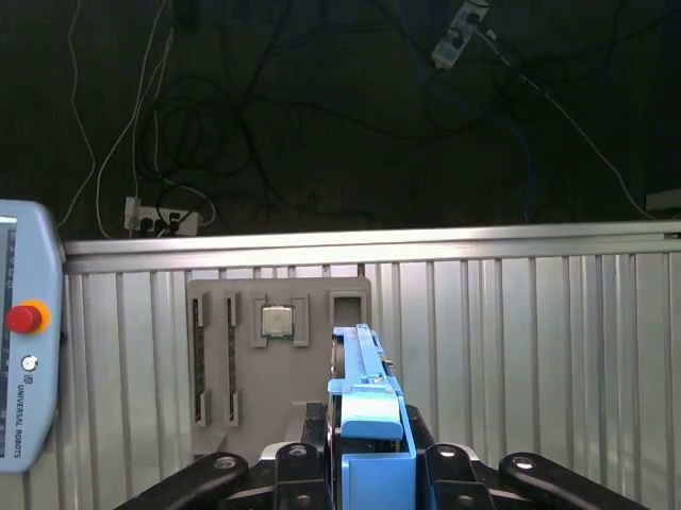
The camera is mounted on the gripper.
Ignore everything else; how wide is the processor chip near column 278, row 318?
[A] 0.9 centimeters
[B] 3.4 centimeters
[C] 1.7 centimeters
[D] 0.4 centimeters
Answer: B
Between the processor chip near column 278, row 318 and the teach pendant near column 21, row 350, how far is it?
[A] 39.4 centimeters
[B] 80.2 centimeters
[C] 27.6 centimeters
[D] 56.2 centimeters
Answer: C
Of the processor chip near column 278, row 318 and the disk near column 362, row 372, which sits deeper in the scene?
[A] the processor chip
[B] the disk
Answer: A
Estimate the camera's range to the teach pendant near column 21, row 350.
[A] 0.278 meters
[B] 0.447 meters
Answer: B
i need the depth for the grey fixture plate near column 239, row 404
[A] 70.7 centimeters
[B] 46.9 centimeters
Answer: B
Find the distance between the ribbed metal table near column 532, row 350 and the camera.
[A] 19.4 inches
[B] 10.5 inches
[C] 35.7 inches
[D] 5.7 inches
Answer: A
